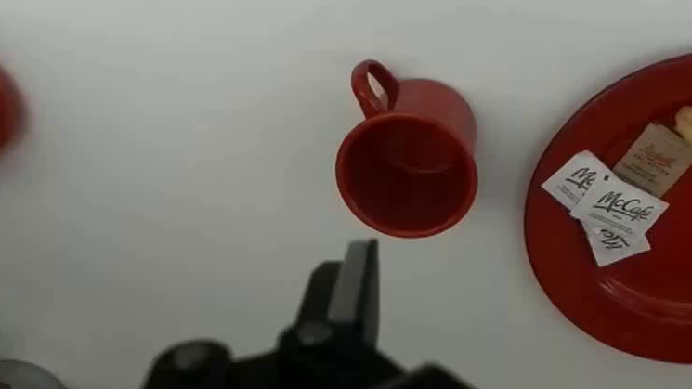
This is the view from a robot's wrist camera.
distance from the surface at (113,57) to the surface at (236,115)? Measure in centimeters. roughly 10 centimeters
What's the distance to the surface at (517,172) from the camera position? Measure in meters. roughly 0.50 meters
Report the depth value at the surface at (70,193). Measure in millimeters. roughly 613 millimeters
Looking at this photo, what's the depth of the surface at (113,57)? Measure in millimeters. roughly 537 millimeters
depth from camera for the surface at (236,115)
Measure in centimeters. roughly 53 centimeters
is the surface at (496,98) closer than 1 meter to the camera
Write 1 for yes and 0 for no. 1
